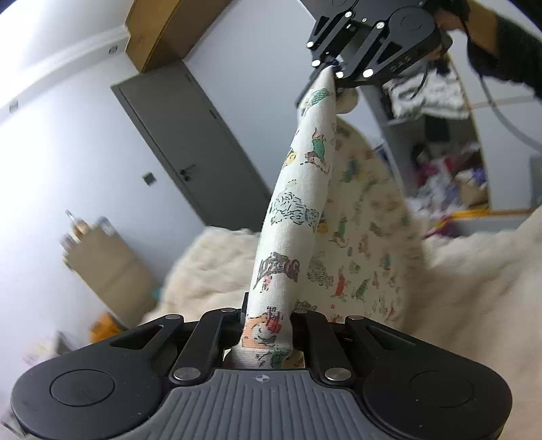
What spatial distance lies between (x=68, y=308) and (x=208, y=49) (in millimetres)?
2493

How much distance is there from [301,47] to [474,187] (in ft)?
4.725

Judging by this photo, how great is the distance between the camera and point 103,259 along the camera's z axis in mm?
1359

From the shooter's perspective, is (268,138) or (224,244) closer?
(224,244)

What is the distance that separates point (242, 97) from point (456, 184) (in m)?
1.848

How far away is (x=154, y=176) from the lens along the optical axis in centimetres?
194.8

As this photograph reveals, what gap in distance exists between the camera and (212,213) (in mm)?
2267

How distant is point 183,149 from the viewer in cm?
208.8

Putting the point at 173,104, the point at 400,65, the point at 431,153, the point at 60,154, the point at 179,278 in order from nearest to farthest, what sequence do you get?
the point at 400,65 → the point at 179,278 → the point at 431,153 → the point at 60,154 → the point at 173,104

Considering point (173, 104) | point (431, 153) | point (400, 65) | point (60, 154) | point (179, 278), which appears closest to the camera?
point (400, 65)

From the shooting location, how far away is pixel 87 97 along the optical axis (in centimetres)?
151.5

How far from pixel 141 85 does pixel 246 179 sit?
140.9 cm

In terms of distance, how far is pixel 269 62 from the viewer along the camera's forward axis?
1621 millimetres

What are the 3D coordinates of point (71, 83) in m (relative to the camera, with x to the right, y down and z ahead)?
(-1.629, -1.362, 1.398)

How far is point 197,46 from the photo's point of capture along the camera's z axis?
5.959 ft

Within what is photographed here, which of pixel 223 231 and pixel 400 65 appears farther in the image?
pixel 223 231

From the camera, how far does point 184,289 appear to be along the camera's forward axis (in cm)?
80.3

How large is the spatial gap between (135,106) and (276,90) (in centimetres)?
121.9

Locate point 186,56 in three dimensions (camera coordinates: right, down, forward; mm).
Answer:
(-746, -1850, 1956)

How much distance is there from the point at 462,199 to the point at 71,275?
2613mm

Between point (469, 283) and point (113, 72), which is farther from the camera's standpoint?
point (113, 72)

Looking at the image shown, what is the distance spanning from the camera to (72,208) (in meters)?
1.533

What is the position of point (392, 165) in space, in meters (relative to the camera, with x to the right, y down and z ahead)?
(0.692, -0.402, 1.170)
